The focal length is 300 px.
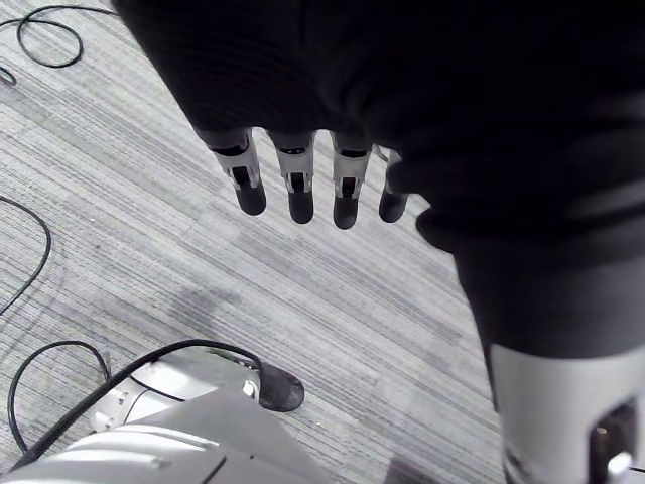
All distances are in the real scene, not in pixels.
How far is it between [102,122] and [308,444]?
71.7cm

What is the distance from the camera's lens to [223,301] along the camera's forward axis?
0.551 m

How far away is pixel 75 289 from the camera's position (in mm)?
479

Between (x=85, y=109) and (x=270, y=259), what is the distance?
461 mm

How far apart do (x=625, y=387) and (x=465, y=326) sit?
73.0 cm

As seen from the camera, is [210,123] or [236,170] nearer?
[210,123]

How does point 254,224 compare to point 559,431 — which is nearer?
point 559,431

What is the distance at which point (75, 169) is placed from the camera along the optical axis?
21.09 inches

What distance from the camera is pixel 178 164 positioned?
60.5 cm

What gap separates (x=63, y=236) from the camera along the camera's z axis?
497mm

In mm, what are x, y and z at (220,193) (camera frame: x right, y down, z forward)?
(-230, -124, 616)

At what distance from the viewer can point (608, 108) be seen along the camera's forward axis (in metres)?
0.038

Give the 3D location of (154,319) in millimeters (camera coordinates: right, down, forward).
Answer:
(-298, 110, 505)

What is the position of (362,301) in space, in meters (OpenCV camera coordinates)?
(0.065, 0.104, 0.646)

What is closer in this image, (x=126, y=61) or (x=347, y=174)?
(x=347, y=174)

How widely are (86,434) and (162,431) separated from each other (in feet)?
1.343

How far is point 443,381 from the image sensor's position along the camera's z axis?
2.128ft

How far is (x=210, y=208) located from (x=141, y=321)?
9.35 inches

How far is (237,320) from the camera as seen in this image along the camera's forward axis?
0.550 m

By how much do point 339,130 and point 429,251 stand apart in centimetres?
70.6

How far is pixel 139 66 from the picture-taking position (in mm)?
642

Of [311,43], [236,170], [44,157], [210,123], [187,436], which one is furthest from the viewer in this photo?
[44,157]

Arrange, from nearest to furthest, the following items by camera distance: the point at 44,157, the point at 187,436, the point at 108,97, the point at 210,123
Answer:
1. the point at 210,123
2. the point at 187,436
3. the point at 44,157
4. the point at 108,97
